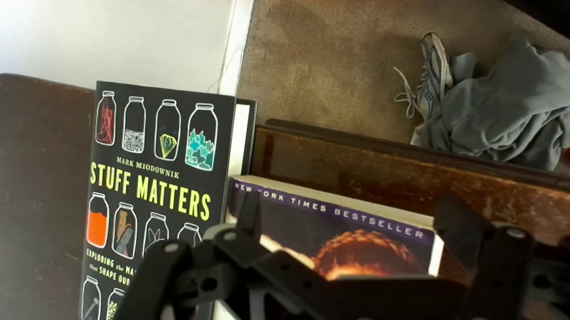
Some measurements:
As the crow flies, the point at <439, 254> to the shoe @ <434, 74> is 78.1 cm.
In this image, the depth of the shoe @ <434, 74> is roughly 83.7 cm.
Seen from the camera, the point at <216, 247> lies further off than the point at <450, 306> by about 2.7 cm.
Comparing the point at <303, 277> and the point at <292, 243>, the more distant object is the point at <292, 243>.
The depth gap between the point at <122, 112> and the farther point at <52, 102> is 8.8 cm.
From the lens, the point at <439, 254> is about 16.6 cm away.
